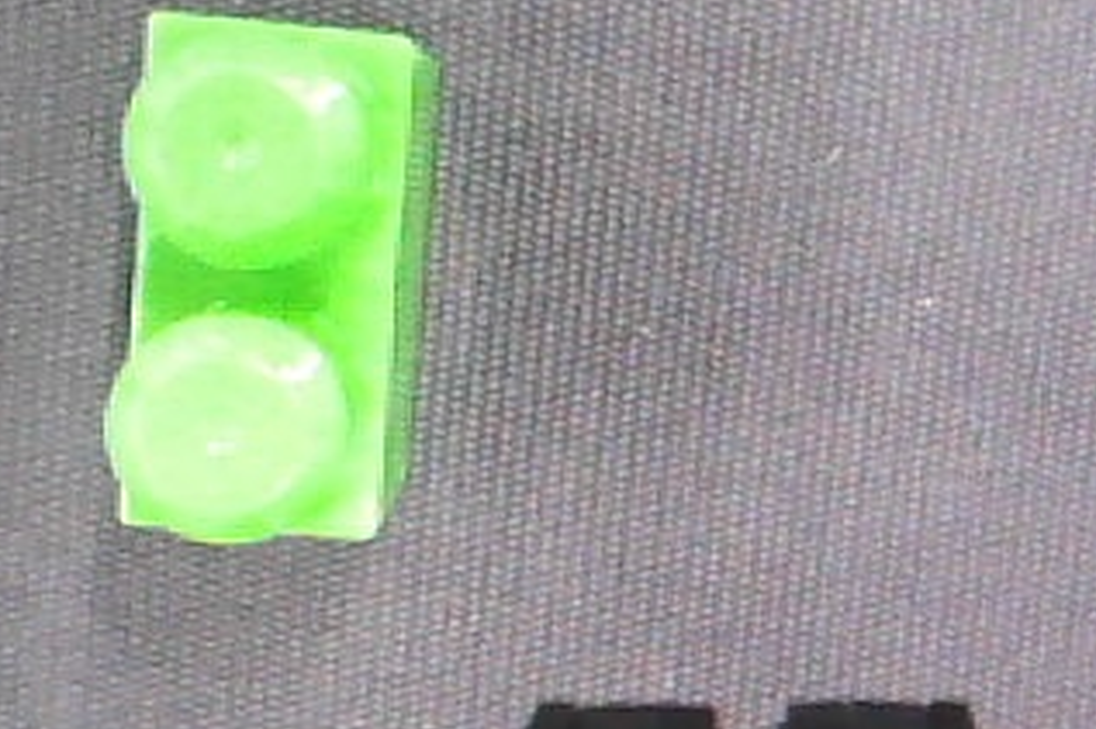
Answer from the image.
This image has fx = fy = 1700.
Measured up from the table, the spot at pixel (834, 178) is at 0.0 cm.
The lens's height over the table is 24.2 cm.
